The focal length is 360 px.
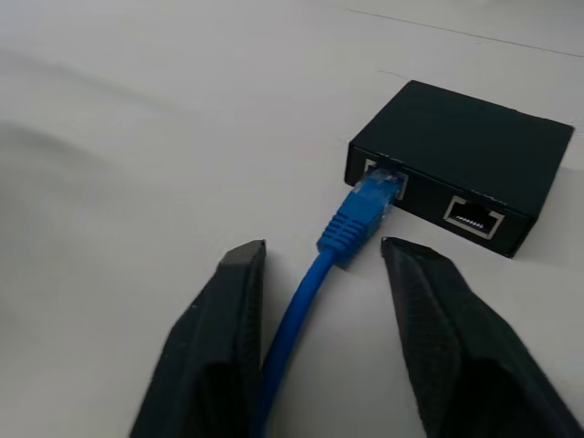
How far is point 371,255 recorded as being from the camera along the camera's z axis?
0.364 feet

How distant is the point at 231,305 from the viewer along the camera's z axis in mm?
67

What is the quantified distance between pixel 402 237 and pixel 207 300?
7.1 cm

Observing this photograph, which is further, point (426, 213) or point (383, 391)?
point (426, 213)

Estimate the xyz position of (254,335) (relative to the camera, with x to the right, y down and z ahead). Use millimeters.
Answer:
(-7, 24, 75)

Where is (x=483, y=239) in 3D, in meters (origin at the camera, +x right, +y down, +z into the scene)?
(0.061, 0.007, 0.111)

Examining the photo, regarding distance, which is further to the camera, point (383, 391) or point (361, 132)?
point (361, 132)

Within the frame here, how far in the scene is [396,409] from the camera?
8.1 cm

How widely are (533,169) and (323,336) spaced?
0.08m

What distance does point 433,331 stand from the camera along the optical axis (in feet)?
0.22

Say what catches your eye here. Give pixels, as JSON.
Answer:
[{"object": "blue Ethernet cable", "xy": [351, 224]}]

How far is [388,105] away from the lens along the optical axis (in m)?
0.13

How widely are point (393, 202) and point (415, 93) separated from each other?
4.7cm

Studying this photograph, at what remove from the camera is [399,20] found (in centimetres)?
22.8

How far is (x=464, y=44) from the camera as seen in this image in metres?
0.20

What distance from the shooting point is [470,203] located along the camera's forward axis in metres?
0.11

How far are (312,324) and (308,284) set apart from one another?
0.01m
